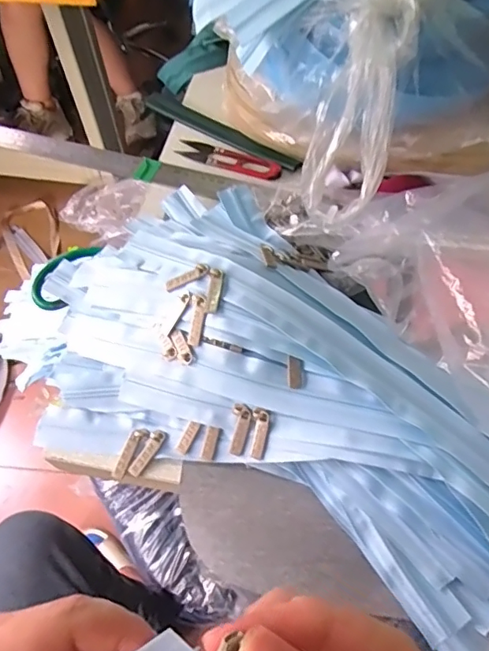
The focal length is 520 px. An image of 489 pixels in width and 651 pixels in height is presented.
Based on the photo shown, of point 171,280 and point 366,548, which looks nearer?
point 366,548

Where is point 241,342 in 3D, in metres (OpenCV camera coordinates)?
(-0.002, 0.012, 0.380)

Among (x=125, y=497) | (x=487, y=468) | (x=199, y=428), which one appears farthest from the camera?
(x=125, y=497)

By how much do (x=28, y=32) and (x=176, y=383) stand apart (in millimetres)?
1255

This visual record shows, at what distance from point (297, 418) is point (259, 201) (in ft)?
0.785

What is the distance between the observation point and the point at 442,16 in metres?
0.366

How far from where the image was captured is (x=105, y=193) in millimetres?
1241

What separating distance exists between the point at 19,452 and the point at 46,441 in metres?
0.861

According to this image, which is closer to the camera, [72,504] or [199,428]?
[199,428]

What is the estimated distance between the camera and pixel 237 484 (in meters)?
0.384

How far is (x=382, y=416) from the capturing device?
0.356 meters

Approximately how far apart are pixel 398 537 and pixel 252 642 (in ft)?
0.611

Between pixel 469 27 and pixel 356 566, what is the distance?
39.8 cm

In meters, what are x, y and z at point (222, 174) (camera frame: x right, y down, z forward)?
(-0.024, -0.158, 0.540)

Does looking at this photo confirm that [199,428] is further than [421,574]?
Yes

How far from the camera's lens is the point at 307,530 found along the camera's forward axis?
373 mm

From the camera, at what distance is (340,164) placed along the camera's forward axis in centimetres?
51.3

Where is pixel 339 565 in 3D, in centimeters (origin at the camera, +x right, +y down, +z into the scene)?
(6.8, 17.1, 36.7)

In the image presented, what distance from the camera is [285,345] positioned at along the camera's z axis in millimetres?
368

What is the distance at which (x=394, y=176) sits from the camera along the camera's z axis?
50.6 cm

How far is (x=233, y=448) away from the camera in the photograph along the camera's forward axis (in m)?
0.385

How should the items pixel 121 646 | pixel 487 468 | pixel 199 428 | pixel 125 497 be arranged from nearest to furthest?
1. pixel 121 646
2. pixel 487 468
3. pixel 199 428
4. pixel 125 497

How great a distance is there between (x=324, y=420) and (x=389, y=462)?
1.99 inches
